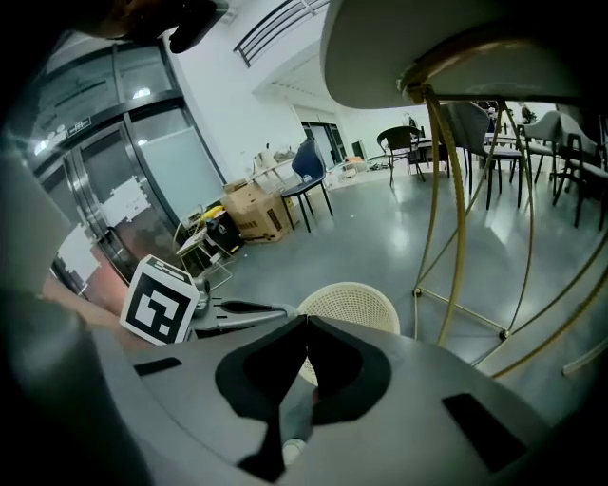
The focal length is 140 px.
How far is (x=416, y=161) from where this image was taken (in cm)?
145.8

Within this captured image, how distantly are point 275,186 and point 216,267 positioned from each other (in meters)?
1.38

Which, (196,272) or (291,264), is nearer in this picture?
(291,264)

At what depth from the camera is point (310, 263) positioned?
1073 millimetres

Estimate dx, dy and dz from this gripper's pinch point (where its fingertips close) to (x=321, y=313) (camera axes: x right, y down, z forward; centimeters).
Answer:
(5.6, 18.2, 33.6)

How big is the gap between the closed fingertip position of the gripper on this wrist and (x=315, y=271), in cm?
88.3

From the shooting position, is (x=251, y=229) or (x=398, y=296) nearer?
(x=398, y=296)

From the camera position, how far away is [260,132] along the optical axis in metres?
2.24

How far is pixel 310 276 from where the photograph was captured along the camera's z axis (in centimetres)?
95.0

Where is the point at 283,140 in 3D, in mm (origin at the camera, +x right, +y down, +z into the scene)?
(-496, -2206, 2699)

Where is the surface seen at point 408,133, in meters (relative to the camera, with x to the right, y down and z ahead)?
(1.149, -1.237, 1.191)

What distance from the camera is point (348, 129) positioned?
5136mm

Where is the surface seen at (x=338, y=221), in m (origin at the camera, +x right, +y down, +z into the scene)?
(0.329, -0.212, 1.449)

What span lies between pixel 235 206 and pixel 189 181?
3.241 ft

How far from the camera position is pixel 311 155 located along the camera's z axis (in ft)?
4.48

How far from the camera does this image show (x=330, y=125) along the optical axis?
15.700 ft

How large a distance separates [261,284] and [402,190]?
1836mm

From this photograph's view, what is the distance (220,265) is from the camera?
1.74m

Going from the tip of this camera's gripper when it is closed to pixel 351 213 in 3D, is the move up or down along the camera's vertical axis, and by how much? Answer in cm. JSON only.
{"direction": "up", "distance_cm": 36.8}

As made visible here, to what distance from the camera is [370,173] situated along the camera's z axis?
403.8cm

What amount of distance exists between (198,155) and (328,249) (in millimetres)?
2459

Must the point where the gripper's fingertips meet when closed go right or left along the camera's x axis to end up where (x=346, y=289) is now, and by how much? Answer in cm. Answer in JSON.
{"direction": "right", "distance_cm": 12.7}

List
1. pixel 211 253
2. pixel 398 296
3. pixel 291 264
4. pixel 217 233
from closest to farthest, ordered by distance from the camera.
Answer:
pixel 398 296, pixel 291 264, pixel 217 233, pixel 211 253

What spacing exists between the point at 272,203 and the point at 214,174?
1.40 m

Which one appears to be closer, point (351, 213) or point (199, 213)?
point (351, 213)

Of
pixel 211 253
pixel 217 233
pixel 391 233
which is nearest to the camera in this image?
pixel 391 233

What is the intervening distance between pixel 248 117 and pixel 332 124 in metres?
4.48
